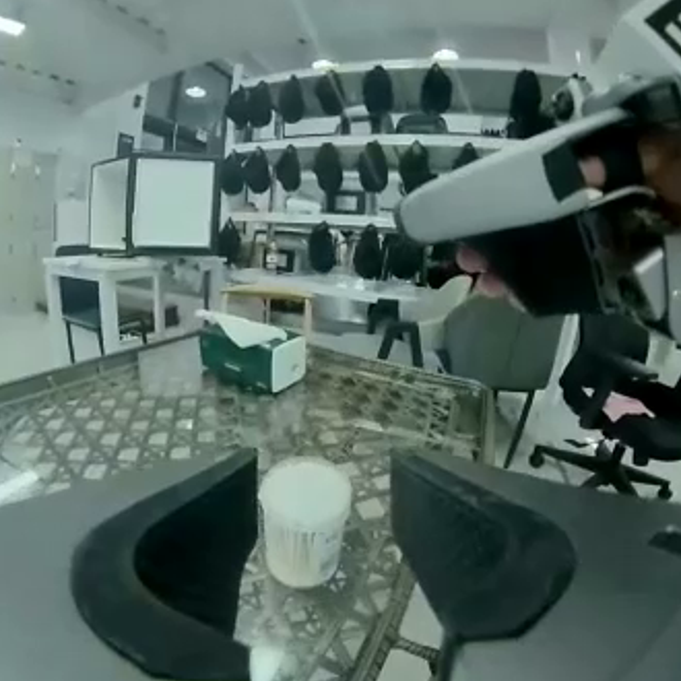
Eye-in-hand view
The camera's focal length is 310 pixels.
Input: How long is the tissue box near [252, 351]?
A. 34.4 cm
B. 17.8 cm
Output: B. 17.8 cm
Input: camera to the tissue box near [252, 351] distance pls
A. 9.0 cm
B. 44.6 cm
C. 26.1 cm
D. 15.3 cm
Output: B. 44.6 cm
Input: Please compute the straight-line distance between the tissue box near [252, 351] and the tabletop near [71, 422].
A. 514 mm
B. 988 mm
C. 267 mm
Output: C. 267 mm
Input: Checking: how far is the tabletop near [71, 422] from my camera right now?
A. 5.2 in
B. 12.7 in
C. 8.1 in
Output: B. 12.7 in
